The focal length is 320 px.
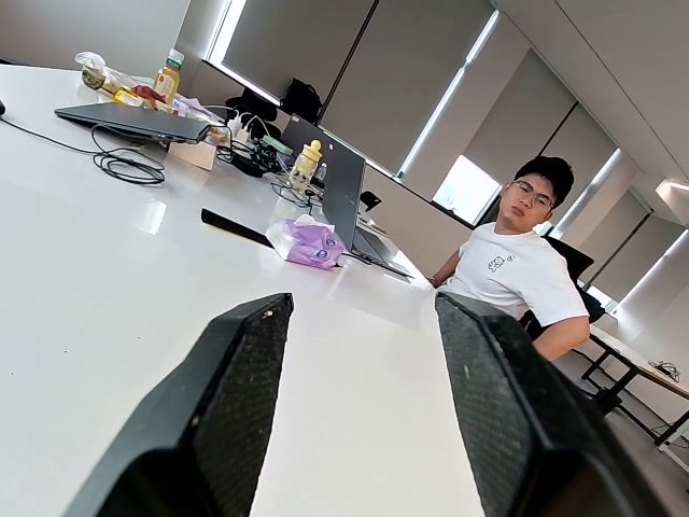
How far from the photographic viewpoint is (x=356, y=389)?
1.243ft

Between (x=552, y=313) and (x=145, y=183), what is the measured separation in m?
1.096

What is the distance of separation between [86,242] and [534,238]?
3.956ft

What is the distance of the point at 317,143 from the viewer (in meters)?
1.174

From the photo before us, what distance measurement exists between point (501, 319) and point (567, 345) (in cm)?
111.9

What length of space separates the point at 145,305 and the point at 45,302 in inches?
2.77

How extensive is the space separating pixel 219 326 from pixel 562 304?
114.9 cm

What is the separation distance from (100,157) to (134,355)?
44.3 cm

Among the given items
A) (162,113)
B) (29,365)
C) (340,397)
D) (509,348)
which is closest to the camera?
(509,348)

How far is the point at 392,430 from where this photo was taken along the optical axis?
0.352 m

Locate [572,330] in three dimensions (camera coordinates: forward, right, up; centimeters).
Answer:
(98.6, 64.6, -15.2)

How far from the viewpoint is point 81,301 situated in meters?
0.273

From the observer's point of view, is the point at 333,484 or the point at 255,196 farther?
the point at 255,196

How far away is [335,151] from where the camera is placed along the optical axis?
0.989m

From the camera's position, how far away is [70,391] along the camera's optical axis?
209 millimetres

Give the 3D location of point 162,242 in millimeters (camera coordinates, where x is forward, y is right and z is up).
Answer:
(415, -247, 46)

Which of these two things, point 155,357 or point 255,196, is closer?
point 155,357

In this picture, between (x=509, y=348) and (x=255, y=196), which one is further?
(x=255, y=196)

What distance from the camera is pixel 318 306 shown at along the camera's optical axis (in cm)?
50.4

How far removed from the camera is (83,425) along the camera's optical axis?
0.646 feet

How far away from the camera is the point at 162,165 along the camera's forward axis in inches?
25.94

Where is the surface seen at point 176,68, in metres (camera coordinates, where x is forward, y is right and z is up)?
(1.002, -0.553, 0.646)

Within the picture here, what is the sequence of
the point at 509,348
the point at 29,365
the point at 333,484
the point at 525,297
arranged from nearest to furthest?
the point at 509,348
the point at 29,365
the point at 333,484
the point at 525,297
